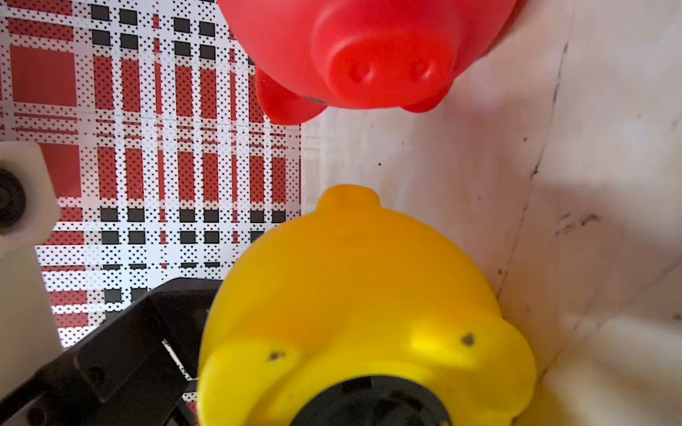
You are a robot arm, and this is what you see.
Measured from the camera, the surface at (39, 38) is 22.6 in away.
By my estimate, the surface at (678, 173) is 3.1 in from the camera.
Comparing the surface at (15, 172) and the surface at (336, 73), the smaller distance from the camera belongs to the surface at (336, 73).
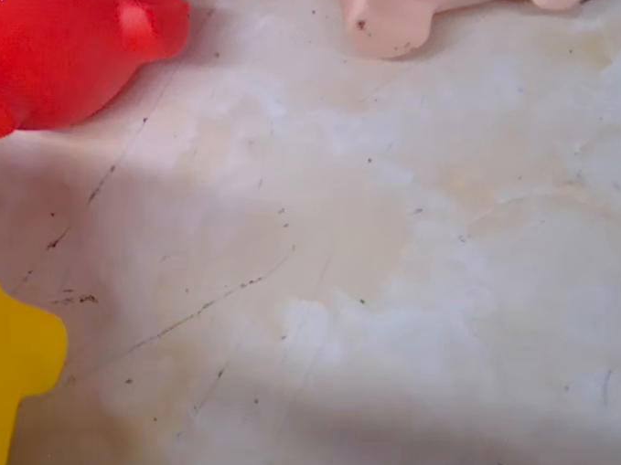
Measured from the camera, the surface at (411, 85) is 8.5 in away.
By my estimate, the surface at (556, 367) is 6.9 in from the camera.
Comparing the surface at (223, 43) and the surface at (395, 225), the smaller distance from the camera belongs to the surface at (395, 225).
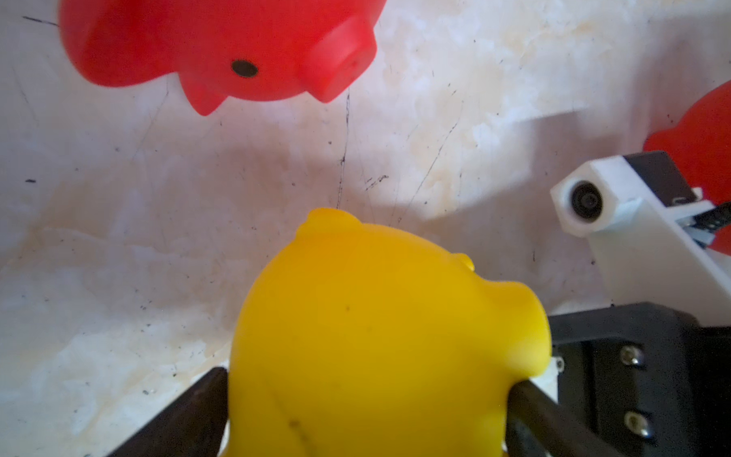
Measured from the camera, the surface at (45, 231) is 4.9 in away.
By my estimate, the surface at (536, 45) is 7.1 in from the camera.
